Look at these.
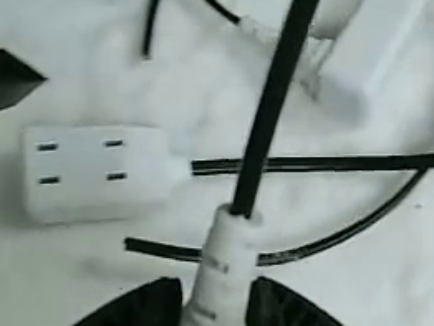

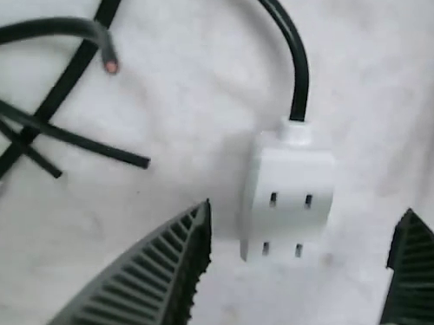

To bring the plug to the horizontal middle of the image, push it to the left.
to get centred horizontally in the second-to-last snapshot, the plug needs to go right.
